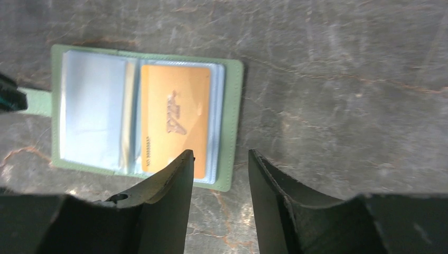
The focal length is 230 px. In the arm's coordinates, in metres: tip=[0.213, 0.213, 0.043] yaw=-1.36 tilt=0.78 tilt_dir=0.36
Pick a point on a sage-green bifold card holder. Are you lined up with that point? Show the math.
Sage-green bifold card holder: pixel (95, 111)
Going straight down, the gripper lands at: (228, 143)
Error right in the image ~ -0.108 m
Error up in the image ~ 0.025 m
Image right, in the arm's axes = (cos(yaw), sin(yaw)) = (cos(-1.36), sin(-1.36)) = (0.209, -0.978)
Image up, in the arm's axes = (-sin(yaw), cos(yaw)) = (0.978, 0.209)
Move = error right * image right + error up * image up = -0.108 * (0.209, -0.978) + 0.025 * (0.978, 0.209) = (0.002, 0.111) m
New position = tip + move = (0.213, 0.213) + (0.002, 0.111) = (0.215, 0.324) m
Distance to move = sqrt(0.002**2 + 0.111**2) = 0.111 m
Lined up (within 0.02 m)? 0.111 >= 0.02, so no
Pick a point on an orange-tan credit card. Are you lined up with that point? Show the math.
Orange-tan credit card: pixel (175, 84)
Going straight down, the gripper lands at: (228, 143)
Error right in the image ~ -0.039 m
Error up in the image ~ 0.046 m
Image right, in the arm's axes = (cos(yaw), sin(yaw)) = (cos(-1.36), sin(-1.36)) = (0.209, -0.978)
Image up, in the arm's axes = (-sin(yaw), cos(yaw)) = (0.978, 0.209)
Move = error right * image right + error up * image up = -0.039 * (0.209, -0.978) + 0.046 * (0.978, 0.209) = (0.037, 0.048) m
New position = tip + move = (0.213, 0.213) + (0.037, 0.048) = (0.250, 0.261) m
Distance to move = sqrt(0.037**2 + 0.048**2) = 0.061 m
Lined up (within 0.02 m)? 0.061 >= 0.02, so no
